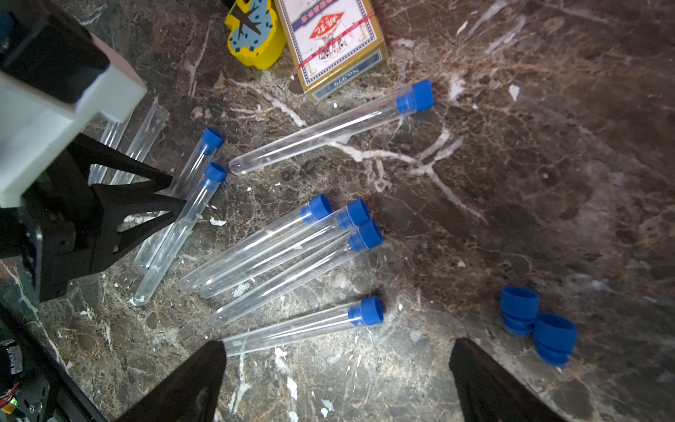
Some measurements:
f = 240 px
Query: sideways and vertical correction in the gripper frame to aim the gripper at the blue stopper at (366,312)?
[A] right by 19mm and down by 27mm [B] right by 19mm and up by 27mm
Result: [A]
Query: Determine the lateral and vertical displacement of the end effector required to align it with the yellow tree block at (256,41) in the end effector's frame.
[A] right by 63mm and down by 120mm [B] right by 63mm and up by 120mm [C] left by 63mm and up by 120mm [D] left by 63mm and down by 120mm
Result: [C]
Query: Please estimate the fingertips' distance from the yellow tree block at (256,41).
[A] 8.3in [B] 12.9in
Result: [A]
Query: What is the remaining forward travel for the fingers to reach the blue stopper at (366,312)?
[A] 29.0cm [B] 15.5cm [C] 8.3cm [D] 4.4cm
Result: [D]
